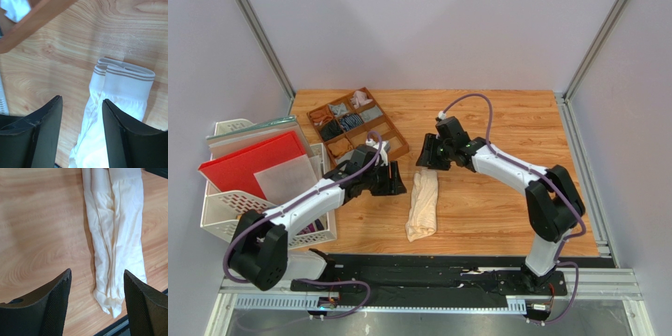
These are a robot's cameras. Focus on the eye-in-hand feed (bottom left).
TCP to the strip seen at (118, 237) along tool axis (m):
0.08
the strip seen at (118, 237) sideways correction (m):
0.03 to the right
